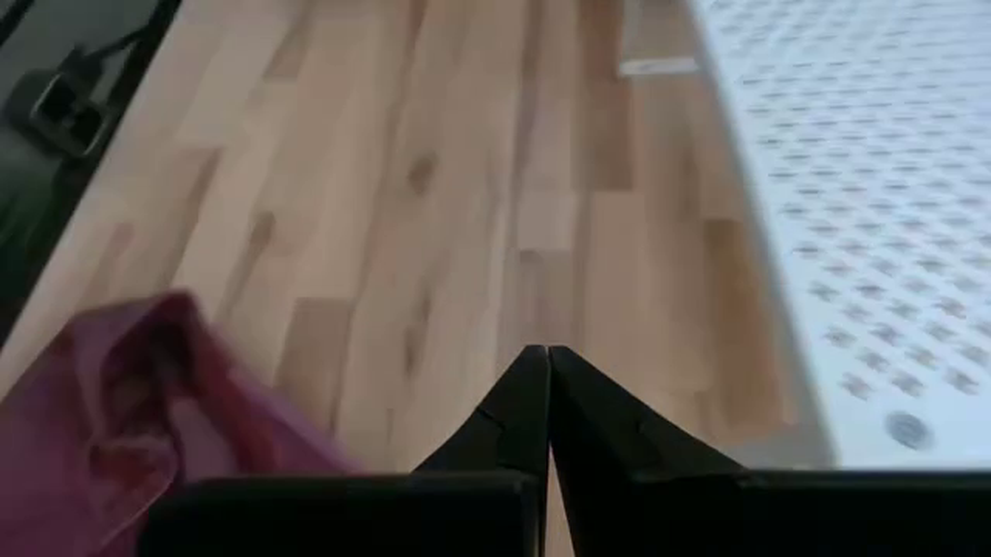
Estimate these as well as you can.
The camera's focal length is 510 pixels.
To bring the tool in line with the stand at pixel (860, 201), nudge it right.
In the photo, the maroon hat at pixel (132, 410) is found to the left of the gripper.
Looking down the gripper's axis, the fingertips are behind the maroon hat at pixel (132, 410) by 142 millimetres.
The distance between the lens and the stand at pixel (860, 201) is 185 millimetres.
